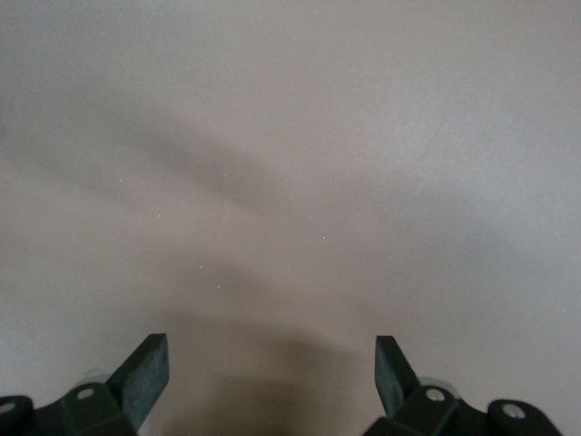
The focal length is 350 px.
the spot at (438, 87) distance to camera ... 27 cm
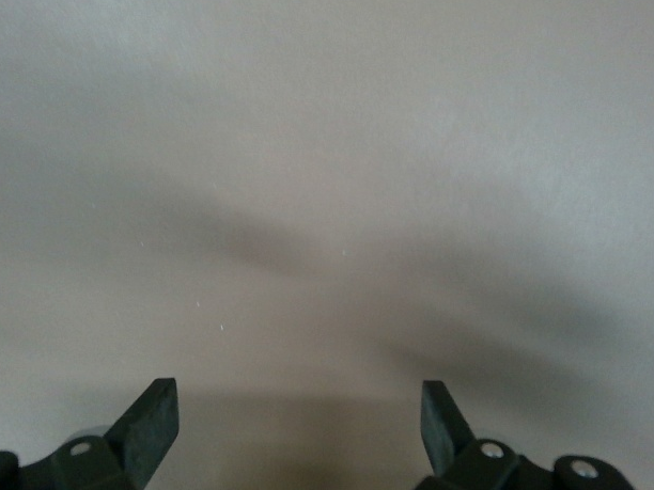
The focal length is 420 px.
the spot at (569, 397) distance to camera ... 34 cm
